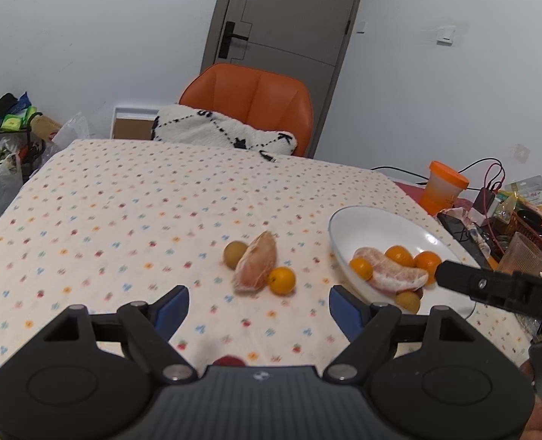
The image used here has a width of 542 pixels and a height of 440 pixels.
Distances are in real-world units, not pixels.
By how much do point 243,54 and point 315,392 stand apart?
1726 millimetres

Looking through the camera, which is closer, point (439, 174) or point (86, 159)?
point (86, 159)

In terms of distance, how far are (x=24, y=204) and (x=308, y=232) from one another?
0.360m

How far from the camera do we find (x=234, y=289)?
24.0cm

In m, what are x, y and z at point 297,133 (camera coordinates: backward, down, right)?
(-0.890, -0.284, 0.088)

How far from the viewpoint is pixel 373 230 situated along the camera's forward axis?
36.0 cm

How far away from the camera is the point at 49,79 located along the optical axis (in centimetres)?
112.8

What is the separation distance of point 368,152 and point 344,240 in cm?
123.4

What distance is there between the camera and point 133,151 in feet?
1.418

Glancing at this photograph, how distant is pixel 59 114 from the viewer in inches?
50.01

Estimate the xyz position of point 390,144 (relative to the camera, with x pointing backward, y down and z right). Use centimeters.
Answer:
(-125.8, -36.8, 58.7)

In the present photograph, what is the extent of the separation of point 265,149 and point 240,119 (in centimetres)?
19.3

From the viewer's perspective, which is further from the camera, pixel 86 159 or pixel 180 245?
pixel 86 159

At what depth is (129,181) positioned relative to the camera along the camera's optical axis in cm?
34.7

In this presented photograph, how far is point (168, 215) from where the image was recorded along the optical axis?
0.306 meters

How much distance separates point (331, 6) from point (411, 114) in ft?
3.071

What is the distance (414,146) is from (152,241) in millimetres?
1188

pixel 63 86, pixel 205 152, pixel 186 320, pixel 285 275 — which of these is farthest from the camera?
pixel 63 86

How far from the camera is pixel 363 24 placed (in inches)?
53.87

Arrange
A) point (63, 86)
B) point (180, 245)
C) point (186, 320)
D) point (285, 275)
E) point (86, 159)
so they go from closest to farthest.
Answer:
point (186, 320) → point (285, 275) → point (180, 245) → point (86, 159) → point (63, 86)

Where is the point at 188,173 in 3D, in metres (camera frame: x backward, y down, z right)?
(-0.406, -0.070, -0.123)

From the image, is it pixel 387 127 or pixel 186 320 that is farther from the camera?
pixel 387 127

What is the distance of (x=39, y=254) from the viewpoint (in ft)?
0.645
